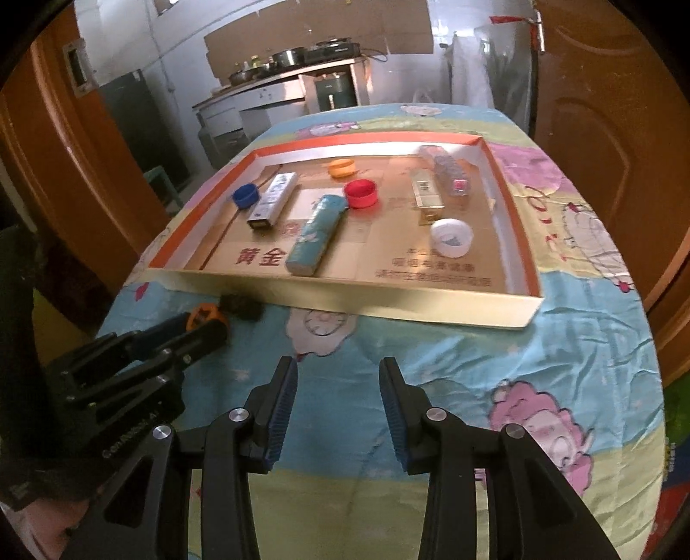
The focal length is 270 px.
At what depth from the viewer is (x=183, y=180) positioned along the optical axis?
2.309 metres

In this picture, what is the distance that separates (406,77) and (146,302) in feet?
6.817

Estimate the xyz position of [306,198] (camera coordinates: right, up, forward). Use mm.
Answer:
(-33, 95, 249)

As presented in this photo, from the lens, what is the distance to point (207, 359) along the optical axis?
0.165 meters

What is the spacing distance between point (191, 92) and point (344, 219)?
273.3cm

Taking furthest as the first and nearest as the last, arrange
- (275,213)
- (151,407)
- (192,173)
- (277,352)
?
1. (192,173)
2. (275,213)
3. (277,352)
4. (151,407)

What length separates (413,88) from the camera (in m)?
1.456

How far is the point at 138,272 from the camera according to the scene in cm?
25.4

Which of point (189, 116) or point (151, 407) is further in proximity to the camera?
point (189, 116)

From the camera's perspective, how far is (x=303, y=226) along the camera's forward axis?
20.5cm

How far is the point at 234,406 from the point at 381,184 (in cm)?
22.7

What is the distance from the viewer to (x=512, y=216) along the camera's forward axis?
6.14 inches

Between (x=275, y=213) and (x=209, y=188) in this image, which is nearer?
(x=275, y=213)

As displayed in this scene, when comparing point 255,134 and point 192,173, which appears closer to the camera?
point 255,134

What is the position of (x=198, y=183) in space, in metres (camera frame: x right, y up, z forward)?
(-1.375, 1.079, 2.154)

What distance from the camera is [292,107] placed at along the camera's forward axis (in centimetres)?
149.2

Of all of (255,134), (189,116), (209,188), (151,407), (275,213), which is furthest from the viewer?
(189,116)

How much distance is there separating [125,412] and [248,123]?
2027mm

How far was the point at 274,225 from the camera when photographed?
236 mm

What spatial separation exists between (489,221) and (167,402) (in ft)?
0.786

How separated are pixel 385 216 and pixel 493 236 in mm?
89

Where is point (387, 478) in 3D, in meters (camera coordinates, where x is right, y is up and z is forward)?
(0.022, -0.087, 0.102)

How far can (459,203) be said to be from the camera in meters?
0.205
